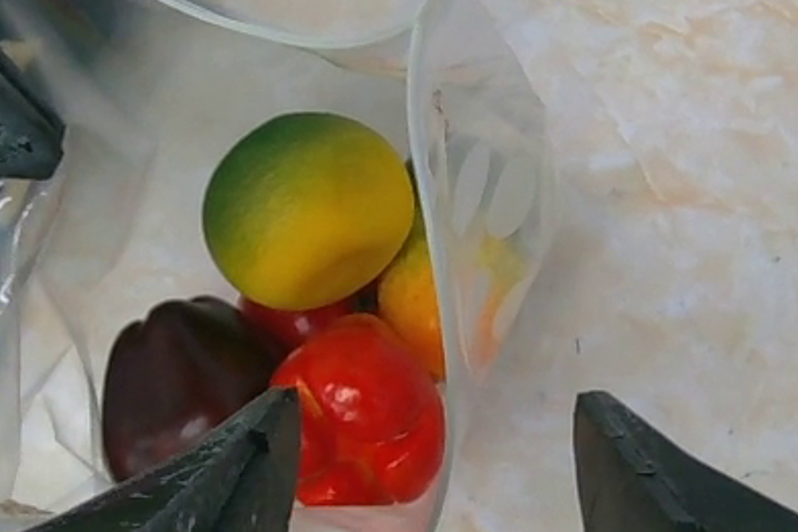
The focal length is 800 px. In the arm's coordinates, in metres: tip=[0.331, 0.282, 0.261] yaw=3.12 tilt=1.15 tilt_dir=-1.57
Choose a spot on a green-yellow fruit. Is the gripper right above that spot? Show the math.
Green-yellow fruit: pixel (307, 210)
Going straight down, the gripper lands at: (465, 471)
Error right in the image ≈ -0.051 m
Error up in the image ≈ 0.078 m
Image right, in the arm's axes = (cos(yaw), sin(yaw)) = (cos(3.12), sin(3.12)) = (-1.000, 0.022)
Image up, in the arm's axes = (-sin(yaw), cos(yaw)) = (-0.022, -1.000)
Move = error right × image right + error up × image up = -0.051 × (-1.000, 0.022) + 0.078 × (-0.022, -1.000) = (0.049, -0.079) m
Target = tip + move = (0.331, 0.282) + (0.049, -0.079) = (0.380, 0.203) m
Length of the move = √(0.049² + (-0.079)²) = 0.093 m
Lined up (within 0.02 m)? 0.093 ≥ 0.02, so no
